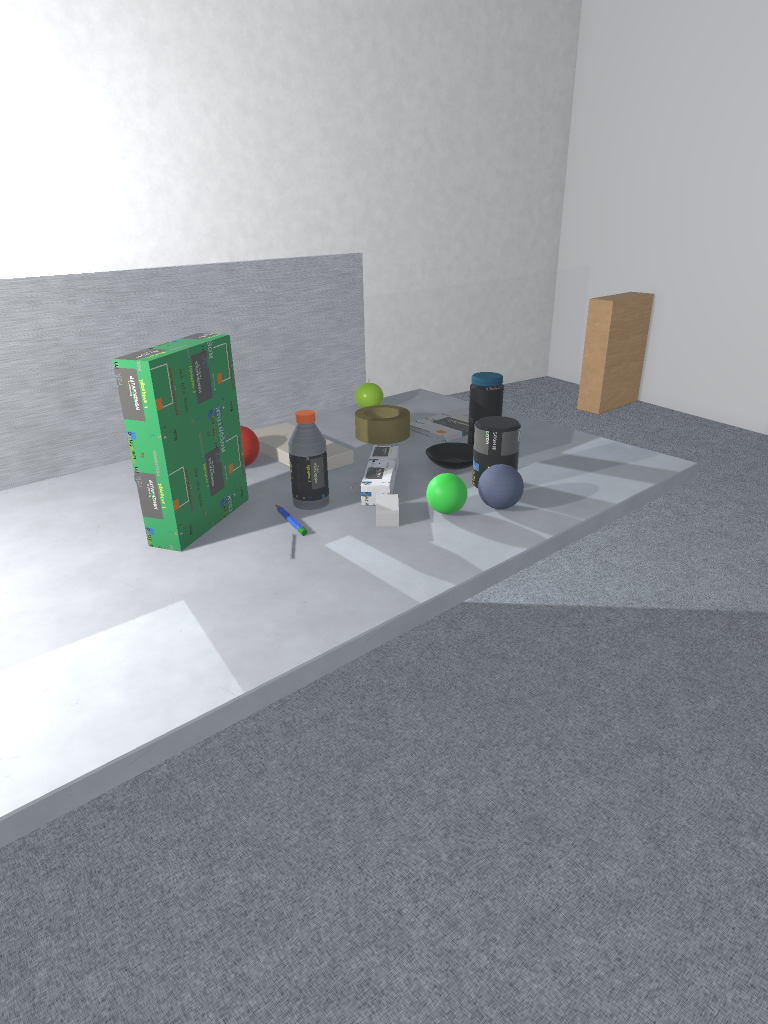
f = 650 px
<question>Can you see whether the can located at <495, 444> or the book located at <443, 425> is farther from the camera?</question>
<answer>Farther: the book</answer>
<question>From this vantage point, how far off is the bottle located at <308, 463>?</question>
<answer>Approximately 0.981 m.</answer>
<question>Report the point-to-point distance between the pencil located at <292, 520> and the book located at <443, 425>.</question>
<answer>It comes to 0.511 m.</answer>
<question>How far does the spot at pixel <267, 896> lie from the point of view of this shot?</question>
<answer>About 1.250 m.</answer>
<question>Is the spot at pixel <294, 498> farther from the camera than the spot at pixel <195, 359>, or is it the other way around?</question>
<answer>The spot at pixel <294, 498>.</answer>
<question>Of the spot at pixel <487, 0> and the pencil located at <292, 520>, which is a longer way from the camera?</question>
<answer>I think the spot at pixel <487, 0>.</answer>
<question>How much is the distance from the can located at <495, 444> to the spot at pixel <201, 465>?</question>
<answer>The distance is about 0.449 m.</answer>
